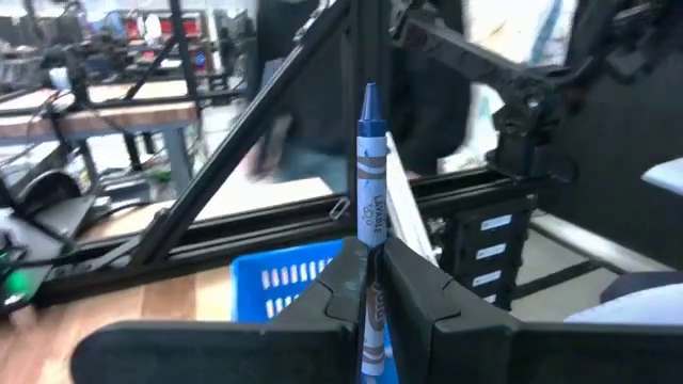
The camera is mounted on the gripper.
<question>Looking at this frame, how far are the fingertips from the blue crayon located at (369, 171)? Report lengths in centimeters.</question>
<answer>Around 2.9 cm to the blue crayon located at (369, 171).</answer>
